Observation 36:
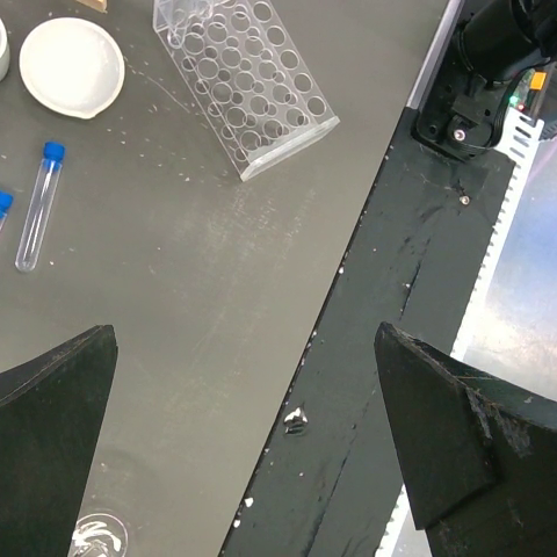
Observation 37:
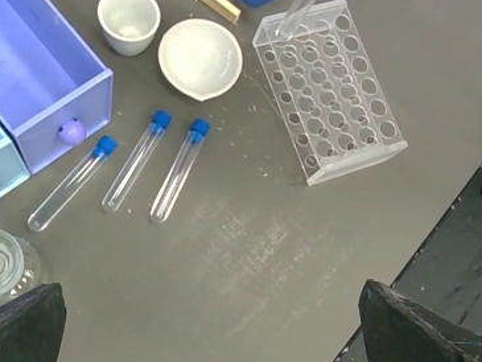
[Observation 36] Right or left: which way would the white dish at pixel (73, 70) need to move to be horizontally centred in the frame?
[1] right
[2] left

1

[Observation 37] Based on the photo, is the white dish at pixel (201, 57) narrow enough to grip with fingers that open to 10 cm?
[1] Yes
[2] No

1

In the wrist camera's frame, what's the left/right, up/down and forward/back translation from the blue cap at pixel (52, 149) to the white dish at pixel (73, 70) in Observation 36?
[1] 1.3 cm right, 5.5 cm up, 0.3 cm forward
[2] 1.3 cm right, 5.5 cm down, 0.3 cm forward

1

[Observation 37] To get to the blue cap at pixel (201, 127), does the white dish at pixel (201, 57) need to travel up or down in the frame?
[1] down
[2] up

1

